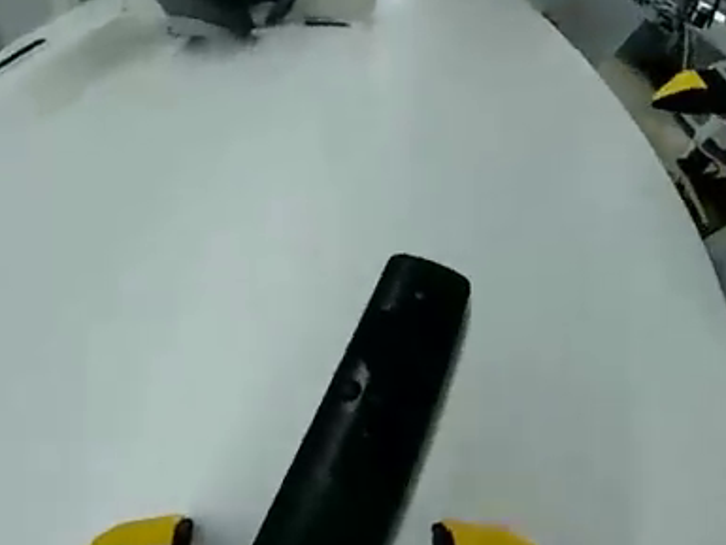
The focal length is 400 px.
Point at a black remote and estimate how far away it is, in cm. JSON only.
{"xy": [329, 521], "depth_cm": 11.2}
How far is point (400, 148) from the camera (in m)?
0.227
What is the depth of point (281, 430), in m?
0.142
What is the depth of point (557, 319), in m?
0.166
